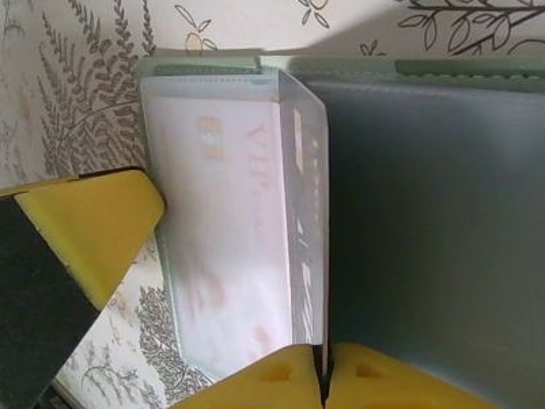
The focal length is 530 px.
foreground pick, the point at (x=483, y=355) vs the point at (x=261, y=136): The point at (x=483, y=355).
nearer the camera, the point at (x=161, y=389) or the point at (x=305, y=93): The point at (x=305, y=93).
nearer to lens (the point at (x=385, y=175) / the point at (x=114, y=275)): The point at (x=385, y=175).
the point at (x=502, y=208) distance from lens: 8.3 cm.
line length the point at (x=261, y=136) to the point at (x=502, y=208): 6.3 cm.
true distance the point at (x=483, y=355) to the point at (x=305, y=93): 6.0 cm.
